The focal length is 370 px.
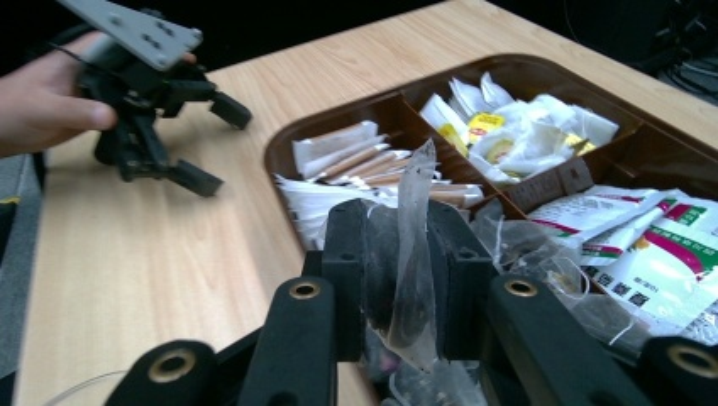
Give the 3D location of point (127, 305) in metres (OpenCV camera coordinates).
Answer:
(-0.162, 0.072, 0.258)

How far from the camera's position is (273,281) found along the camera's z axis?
261 millimetres

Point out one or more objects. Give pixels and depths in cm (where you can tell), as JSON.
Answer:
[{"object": "tray", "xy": [339, 119], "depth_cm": 29.1}, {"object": "clear tea sachet", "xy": [415, 254]}]

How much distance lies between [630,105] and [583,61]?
19.6cm

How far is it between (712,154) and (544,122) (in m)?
0.099

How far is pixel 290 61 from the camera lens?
0.474 m

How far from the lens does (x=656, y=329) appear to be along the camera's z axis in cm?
17.3

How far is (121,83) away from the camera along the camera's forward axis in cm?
28.5

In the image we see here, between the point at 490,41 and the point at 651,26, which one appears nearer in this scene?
the point at 490,41

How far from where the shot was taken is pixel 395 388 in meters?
0.164

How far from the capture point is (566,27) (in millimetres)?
1407

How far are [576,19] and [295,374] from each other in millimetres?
1739

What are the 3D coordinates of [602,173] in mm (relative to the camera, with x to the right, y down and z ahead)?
(185, -23, 277)

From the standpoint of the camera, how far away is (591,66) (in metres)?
0.413

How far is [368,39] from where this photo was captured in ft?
1.630

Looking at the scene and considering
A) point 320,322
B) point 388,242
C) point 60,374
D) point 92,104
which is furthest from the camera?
point 92,104

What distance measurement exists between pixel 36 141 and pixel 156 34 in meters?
0.132

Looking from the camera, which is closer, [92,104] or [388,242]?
[388,242]
